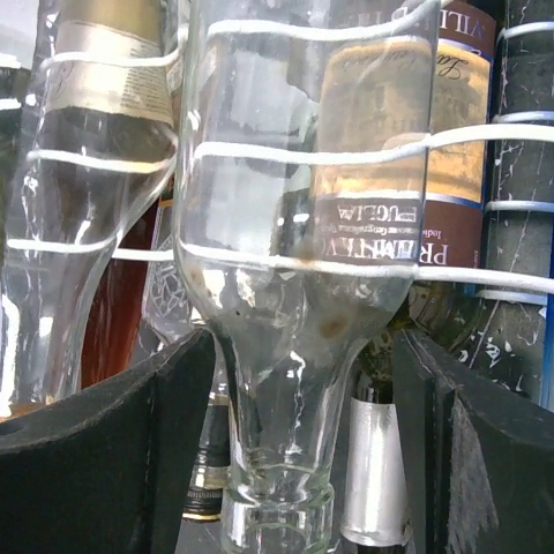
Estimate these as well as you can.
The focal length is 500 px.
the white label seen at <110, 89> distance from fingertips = 3.7 in
